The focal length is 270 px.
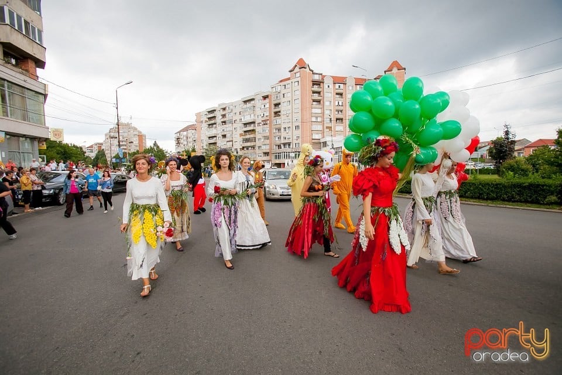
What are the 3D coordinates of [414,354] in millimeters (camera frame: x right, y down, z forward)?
(1216, 1521, 2502)

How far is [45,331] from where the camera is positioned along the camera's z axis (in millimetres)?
2980

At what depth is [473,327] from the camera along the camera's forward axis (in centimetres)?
291

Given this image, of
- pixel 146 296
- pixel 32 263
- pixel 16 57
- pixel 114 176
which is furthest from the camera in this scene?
pixel 16 57

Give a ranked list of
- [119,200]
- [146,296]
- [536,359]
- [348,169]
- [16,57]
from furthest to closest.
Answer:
[16,57] > [119,200] > [348,169] > [146,296] > [536,359]

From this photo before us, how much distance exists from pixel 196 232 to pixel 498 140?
138 ft

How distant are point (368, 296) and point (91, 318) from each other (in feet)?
11.0

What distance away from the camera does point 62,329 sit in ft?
9.87

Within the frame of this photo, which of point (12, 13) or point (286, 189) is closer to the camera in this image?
point (286, 189)

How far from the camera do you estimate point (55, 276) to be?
459 cm

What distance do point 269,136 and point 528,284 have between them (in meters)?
71.3

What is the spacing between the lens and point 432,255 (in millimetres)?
4418

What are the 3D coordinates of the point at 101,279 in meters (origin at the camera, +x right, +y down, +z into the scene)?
(-2.90, 1.48, 4.43)

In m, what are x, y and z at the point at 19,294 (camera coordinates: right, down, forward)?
(-3.74, 1.53, 3.91)

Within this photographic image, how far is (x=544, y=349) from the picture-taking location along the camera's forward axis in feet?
8.38

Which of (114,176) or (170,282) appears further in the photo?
(114,176)

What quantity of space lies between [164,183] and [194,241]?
5.13 feet

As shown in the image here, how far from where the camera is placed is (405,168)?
12.8ft

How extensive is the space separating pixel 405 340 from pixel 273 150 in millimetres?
71369

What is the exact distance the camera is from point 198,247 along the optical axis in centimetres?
616

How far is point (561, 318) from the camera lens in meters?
3.03

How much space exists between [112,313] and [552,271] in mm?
6459

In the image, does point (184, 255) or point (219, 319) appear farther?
point (184, 255)
